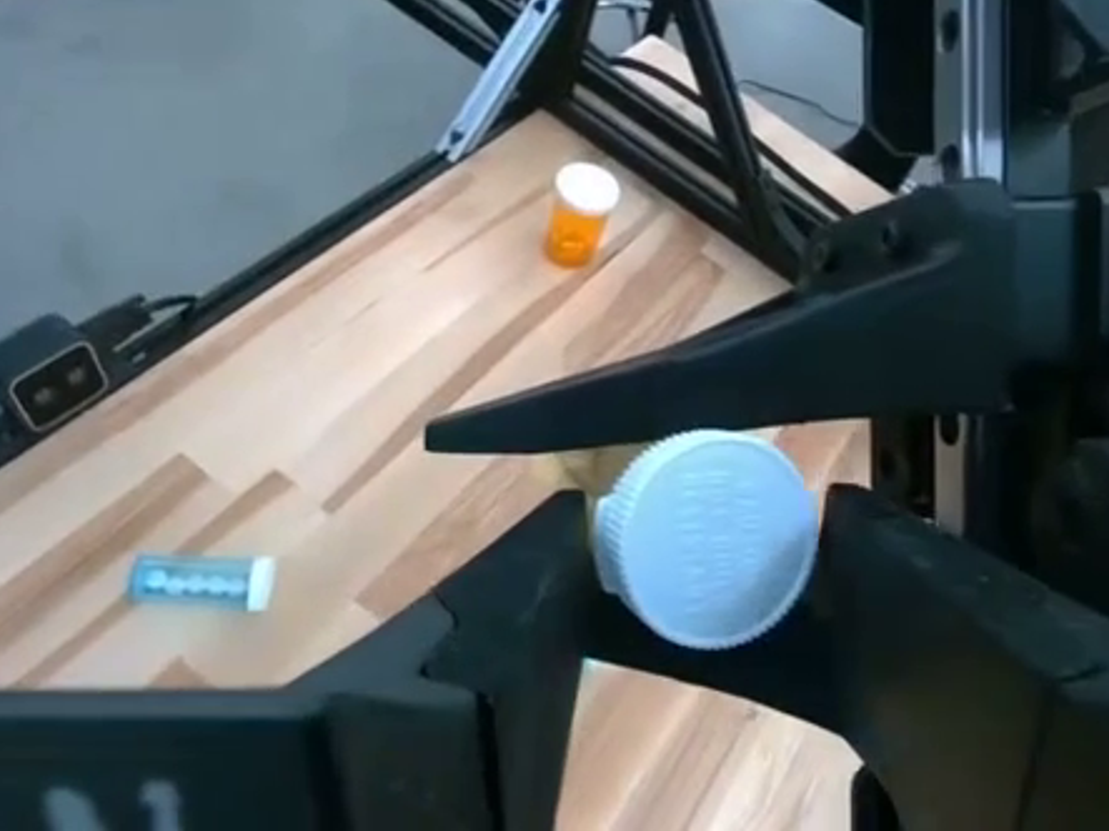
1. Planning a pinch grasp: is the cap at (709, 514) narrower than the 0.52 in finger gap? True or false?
False
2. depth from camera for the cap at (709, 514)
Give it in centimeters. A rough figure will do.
It's 9 cm away.
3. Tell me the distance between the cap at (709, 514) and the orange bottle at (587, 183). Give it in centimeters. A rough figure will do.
50 cm
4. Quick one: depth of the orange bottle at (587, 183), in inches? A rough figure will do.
It's 22 in away.
